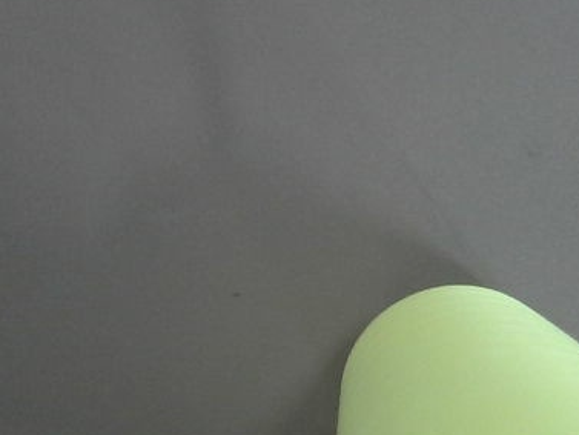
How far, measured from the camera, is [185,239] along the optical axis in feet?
0.594

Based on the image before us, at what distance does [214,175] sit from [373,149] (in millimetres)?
42

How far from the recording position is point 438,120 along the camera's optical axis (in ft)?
0.608

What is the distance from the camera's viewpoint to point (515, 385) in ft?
0.474

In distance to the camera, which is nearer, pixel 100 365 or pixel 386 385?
pixel 386 385

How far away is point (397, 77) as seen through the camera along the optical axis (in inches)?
7.23

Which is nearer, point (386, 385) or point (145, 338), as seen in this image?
point (386, 385)

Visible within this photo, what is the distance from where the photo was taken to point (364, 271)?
0.611ft

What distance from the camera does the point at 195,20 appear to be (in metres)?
0.178

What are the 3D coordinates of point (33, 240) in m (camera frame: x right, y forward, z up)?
(-0.063, 0.177, -0.006)

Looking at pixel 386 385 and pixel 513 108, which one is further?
pixel 513 108

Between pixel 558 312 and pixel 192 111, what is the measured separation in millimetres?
111

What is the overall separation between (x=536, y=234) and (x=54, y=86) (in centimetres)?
13.0

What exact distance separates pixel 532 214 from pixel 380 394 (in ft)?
0.221

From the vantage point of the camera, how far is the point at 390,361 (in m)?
0.165

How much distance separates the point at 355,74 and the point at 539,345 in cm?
8.0

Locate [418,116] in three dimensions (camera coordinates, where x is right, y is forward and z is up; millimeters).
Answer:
(34, 185, 26)

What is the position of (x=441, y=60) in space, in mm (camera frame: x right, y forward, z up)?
(40, 184, 41)

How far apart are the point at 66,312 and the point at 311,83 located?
84mm

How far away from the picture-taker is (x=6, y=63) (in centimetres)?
17.4

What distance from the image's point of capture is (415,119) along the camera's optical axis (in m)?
0.185
